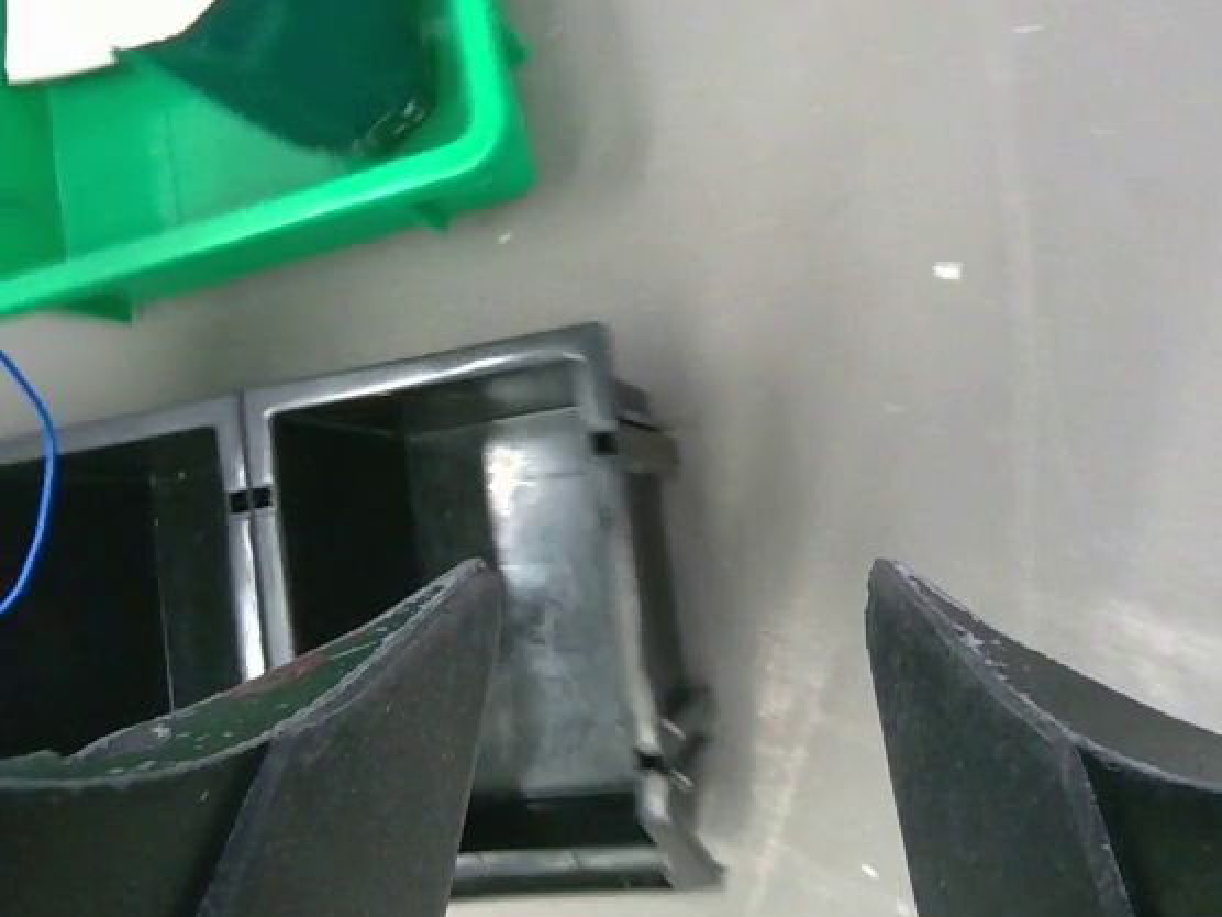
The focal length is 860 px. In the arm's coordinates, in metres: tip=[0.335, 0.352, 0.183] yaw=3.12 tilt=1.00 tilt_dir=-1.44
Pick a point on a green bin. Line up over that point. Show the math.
Green bin: pixel (143, 192)
Going straight down, the gripper lands at: (789, 569)
Gap right in the image: about -0.281 m
Gap up in the image: about 0.160 m
Image right, in the arm's axes = (cos(yaw), sin(yaw)) = (cos(3.12), sin(3.12)) = (-1.000, 0.022)
Image up, in the arm's axes = (-sin(yaw), cos(yaw)) = (-0.022, -1.000)
Move = gap right * image right + gap up * image up = -0.281 * (-1.000, 0.022) + 0.160 * (-0.022, -1.000) = (0.277, -0.166) m
Target = tip + move = (0.335, 0.352) + (0.277, -0.166) = (0.612, 0.186) m
Distance to move = sqrt(0.277^2 + (-0.166)^2) = 0.323 m
Lined up already (within 0.02 m)? 0.323 >= 0.02, so no
